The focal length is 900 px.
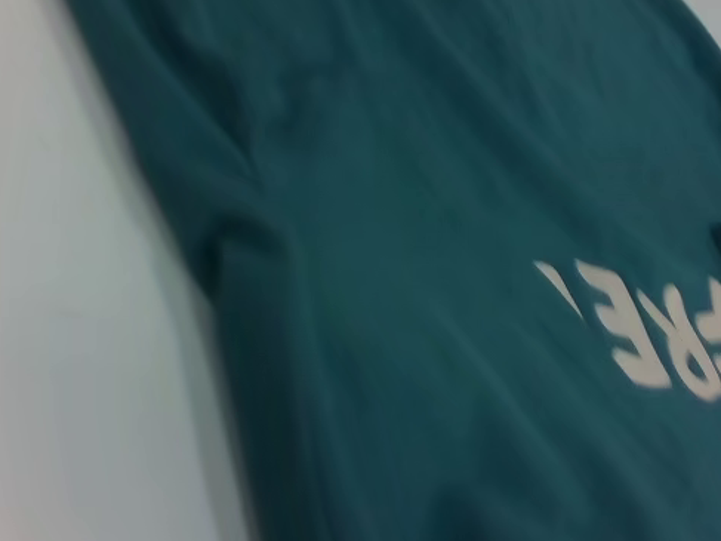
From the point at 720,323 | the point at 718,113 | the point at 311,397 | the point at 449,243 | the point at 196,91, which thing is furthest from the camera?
the point at 718,113

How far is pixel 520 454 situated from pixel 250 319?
0.084 metres

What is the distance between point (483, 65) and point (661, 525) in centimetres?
20.8

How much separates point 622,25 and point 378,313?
367 mm

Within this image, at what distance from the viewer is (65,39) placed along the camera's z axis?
0.802 ft

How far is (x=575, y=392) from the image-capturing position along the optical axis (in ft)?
0.971

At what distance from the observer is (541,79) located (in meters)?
0.428

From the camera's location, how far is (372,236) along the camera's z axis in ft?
0.878

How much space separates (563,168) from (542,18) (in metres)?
0.118

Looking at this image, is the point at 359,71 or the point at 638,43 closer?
the point at 359,71

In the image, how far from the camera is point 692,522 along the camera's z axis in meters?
0.306

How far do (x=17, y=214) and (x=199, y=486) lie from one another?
75mm

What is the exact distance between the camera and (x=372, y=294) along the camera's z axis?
0.248 metres

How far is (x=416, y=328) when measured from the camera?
0.252m

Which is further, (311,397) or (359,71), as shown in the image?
(359,71)

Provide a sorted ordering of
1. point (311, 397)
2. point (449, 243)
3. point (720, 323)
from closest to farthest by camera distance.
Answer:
point (311, 397), point (449, 243), point (720, 323)

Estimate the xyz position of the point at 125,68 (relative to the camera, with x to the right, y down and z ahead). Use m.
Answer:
(-0.065, -0.055, 0.248)

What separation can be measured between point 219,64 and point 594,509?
0.168m

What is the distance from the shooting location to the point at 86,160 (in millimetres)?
226

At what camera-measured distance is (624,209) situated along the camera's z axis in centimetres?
40.7

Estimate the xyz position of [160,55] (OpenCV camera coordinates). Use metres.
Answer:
(-0.058, -0.062, 0.260)

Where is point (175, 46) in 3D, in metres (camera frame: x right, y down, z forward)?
(-0.054, -0.066, 0.266)

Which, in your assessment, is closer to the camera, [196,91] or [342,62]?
[196,91]
